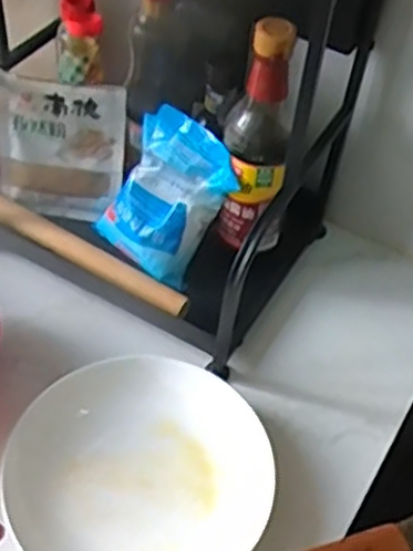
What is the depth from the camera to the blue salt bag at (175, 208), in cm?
70.7
